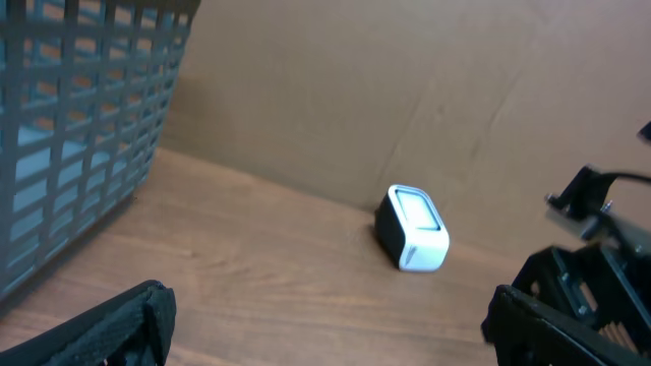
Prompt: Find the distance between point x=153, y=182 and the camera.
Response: 19.3 inches.

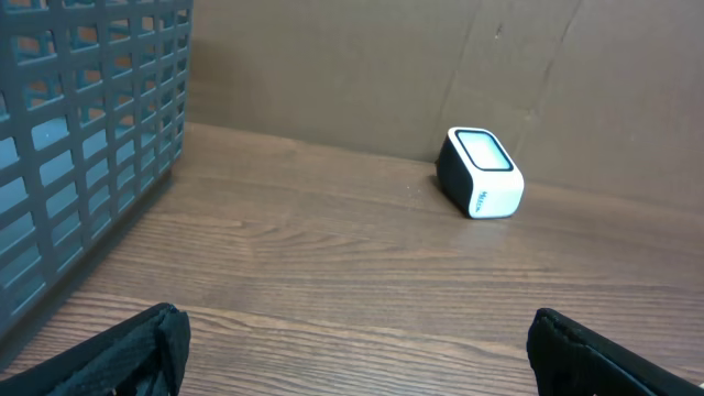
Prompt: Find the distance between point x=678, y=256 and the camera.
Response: 20.2 inches.

